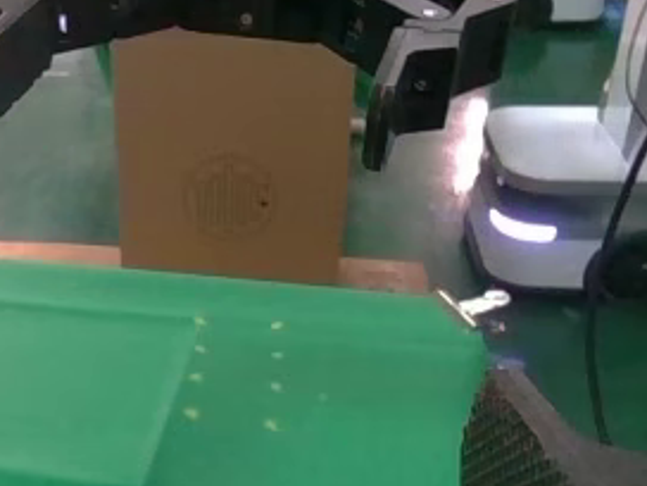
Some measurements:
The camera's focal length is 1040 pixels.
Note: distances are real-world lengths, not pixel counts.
Query: How far are the spot at pixel (91, 294) and the spot at pixel (141, 170) from each other? Reply in plain English.
Result: About 32.1 inches apart.
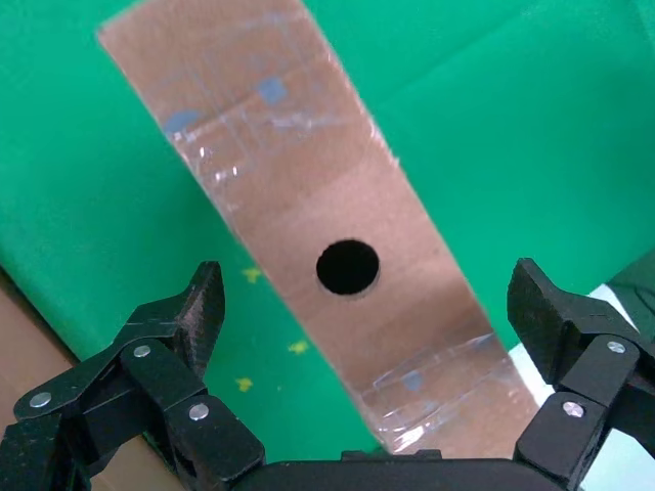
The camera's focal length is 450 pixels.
Query: How far are the spot at pixel (493, 118) and the spot at pixel (632, 249) from each other? Reply in plain English.
Result: About 8.5 inches apart.
